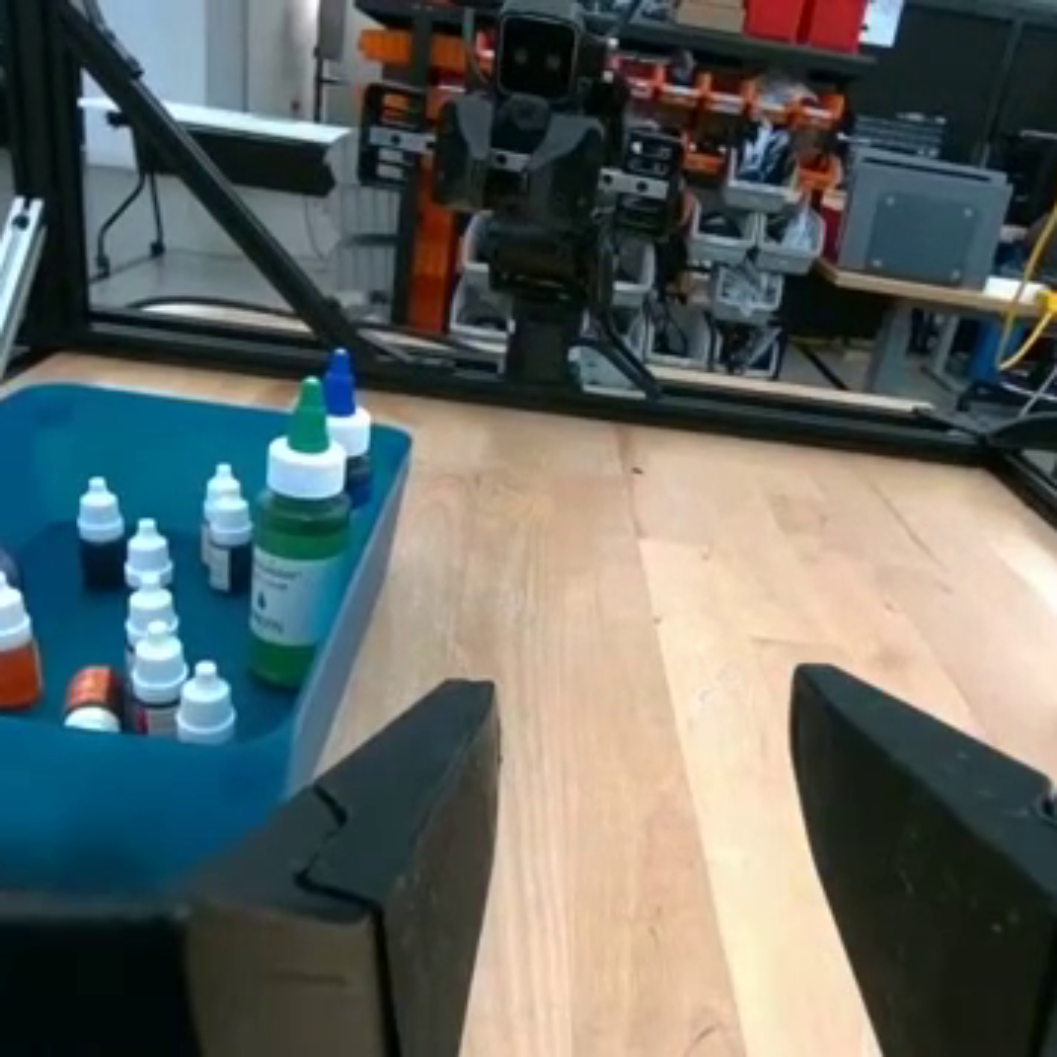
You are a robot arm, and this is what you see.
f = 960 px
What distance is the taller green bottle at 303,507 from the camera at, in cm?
It's roughly 34.3 cm from the lens.
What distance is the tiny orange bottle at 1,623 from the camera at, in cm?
It's roughly 31.3 cm from the lens.
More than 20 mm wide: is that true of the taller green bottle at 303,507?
Yes
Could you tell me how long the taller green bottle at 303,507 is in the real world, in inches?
Probably 4.6 in.
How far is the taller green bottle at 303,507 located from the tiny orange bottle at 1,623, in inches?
My estimate is 4.1 in.
